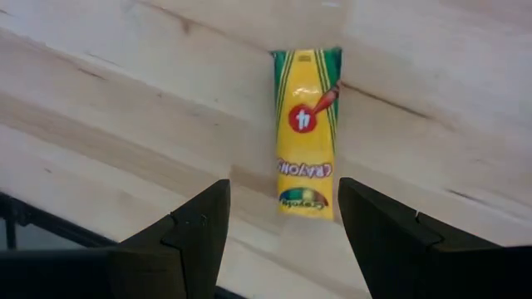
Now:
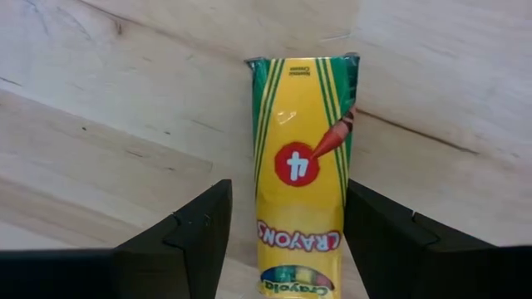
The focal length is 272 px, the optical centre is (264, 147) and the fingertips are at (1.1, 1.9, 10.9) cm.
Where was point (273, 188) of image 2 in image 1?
[287, 134]
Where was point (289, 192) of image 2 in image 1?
[298, 137]
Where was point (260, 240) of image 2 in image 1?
[279, 172]
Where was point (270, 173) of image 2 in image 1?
[285, 124]
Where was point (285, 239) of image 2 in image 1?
[295, 169]
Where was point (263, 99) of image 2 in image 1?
[281, 77]
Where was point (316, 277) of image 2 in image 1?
[316, 196]
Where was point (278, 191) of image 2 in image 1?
[291, 136]
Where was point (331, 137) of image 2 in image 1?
[324, 100]
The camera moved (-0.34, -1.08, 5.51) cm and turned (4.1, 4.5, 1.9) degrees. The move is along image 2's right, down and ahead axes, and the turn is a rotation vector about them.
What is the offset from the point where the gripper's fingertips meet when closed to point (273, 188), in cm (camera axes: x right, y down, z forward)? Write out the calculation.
Match in image 1: (287, 134)
Lens distortion: small
Without the rotation = (287, 134) rotated by (-4.1, -4.5, -1.9) degrees = (265, 153)
Disparity in y = 153 - 188 = -35 px
Pixels from centre = 153 - 147 = 6 px
Depth = (focal length * move down - pixels from centre * move ahead) / disparity = (272 * (-1.08) - 6 * 5.51) / (-35) = (-293.76 - 33.06) / (-35) = -326.82 / (-35) = 9.3 cm
Right of the camera = (x - centre x) * depth / focal length = (273 - 264) * 9.3 / 272 = 0.3 cm
Down from the camera = (y - centre y) * depth / focal length = (188 - 147) * 9.3 / 272 = 1.4 cm
Offset = (right, down, depth) - fingertips = (0.3, 1.4, 9.3) - (1.1, 1.9, 10.9) = (-0.8, -0.5, -1.6) cm
Would the fingertips close on that exact spot? yes
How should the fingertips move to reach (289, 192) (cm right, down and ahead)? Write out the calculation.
Match in image 1: (298, 137)
Lens distortion: small
Without the rotation = (298, 137) rotated by (-4.1, -4.5, -1.9) degrees = (276, 156)
Disparity in y = 156 - 192 = -36 px
Pixels from centre = 156 - 147 = 9 px
Depth = (focal length * move down - pixels from centre * move ahead) / disparity = (272 * (-1.08) - 9 * 5.51) / (-36) = (-293.76 - 49.59) / (-36) = -343.35 / (-36) = 9.5 cm
Right of the camera = (x - centre x) * depth / focal length = (289 - 264) * 9.5 / 272 = 0.9 cm
Down from the camera = (y - centre y) * depth / focal length = (192 - 147) * 9.5 / 272 = 1.6 cm
Offset = (right, down, depth) - fingertips = (0.9, 1.6, 9.5) - (1.1, 1.9, 10.9) = (-0.2, -0.3, -1.4) cm
Would the fingertips close on that exact spot? yes
